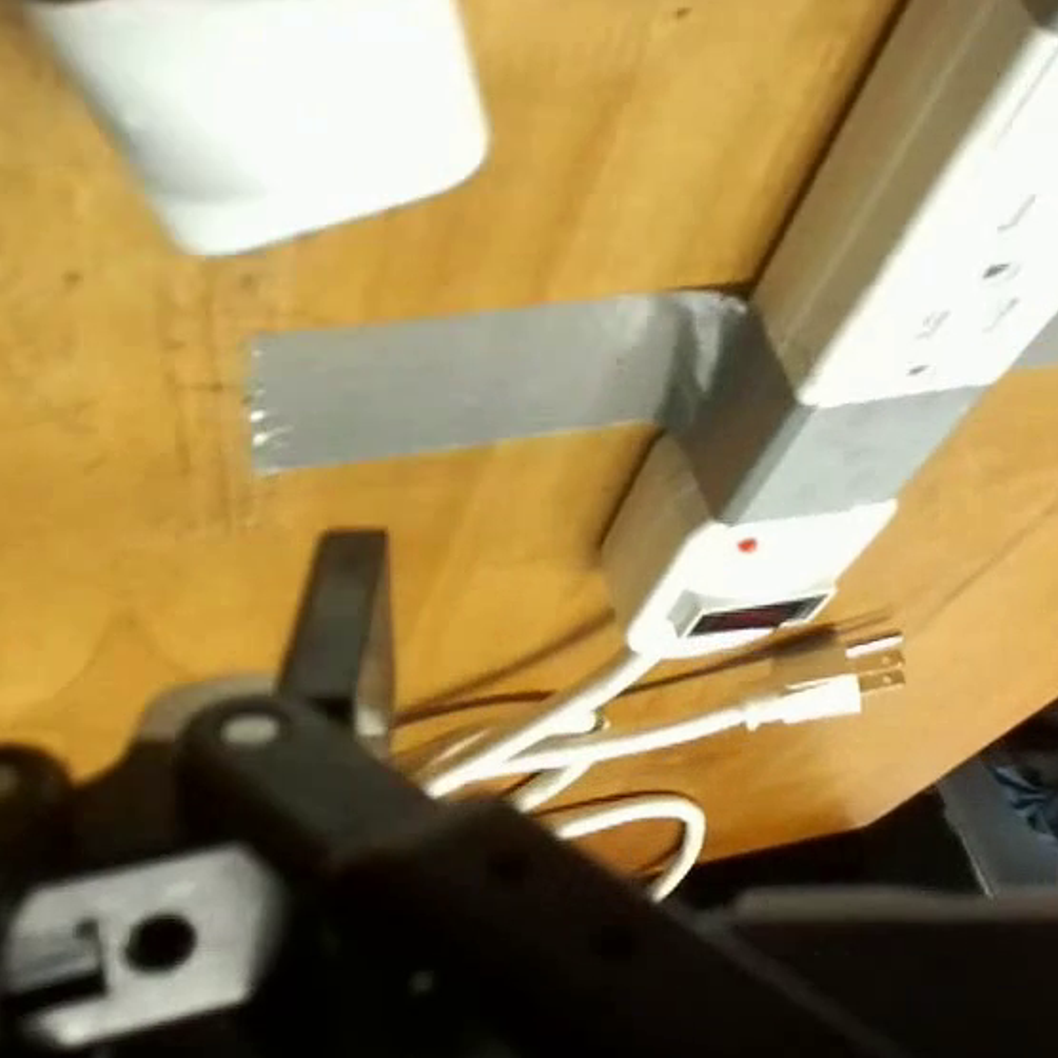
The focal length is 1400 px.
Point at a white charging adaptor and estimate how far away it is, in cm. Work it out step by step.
Location: (714, 583)
Opposite edges: (608, 533), (832, 594)
Size in pixels = √((832 − 608)² + (594 − 533)²) = 232 px
Real size ≈ 5.4 cm
Distance from the camera = focal length × real size ÷ size in pixels = 1400 × 5.4 ÷ 232 = 32.6 cm
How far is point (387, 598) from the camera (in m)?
0.14
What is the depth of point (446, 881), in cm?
8.7
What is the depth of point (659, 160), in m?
0.22
